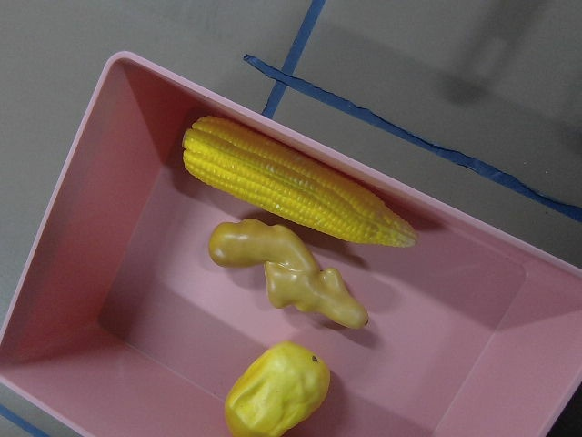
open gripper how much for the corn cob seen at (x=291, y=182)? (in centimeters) About 4.5 cm
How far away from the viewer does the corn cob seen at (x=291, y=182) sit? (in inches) About 11.8 in
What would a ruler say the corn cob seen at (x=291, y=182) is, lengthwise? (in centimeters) About 18.5 cm
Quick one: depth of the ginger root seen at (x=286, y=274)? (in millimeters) About 323 mm
